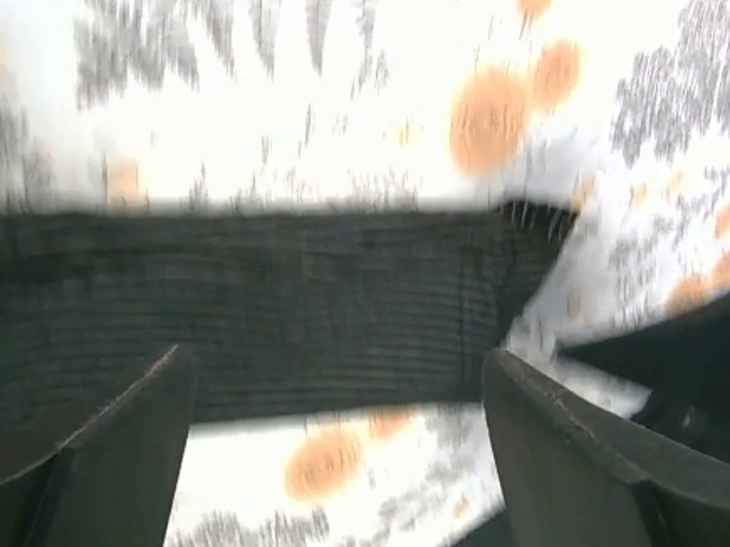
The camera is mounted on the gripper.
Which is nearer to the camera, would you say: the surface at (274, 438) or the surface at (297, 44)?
surface at (297, 44)
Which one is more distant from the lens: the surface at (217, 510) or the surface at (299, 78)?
surface at (217, 510)
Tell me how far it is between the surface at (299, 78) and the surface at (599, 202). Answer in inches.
7.2
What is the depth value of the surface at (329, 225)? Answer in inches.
9.8
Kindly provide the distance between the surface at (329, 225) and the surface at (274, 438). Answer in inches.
3.9
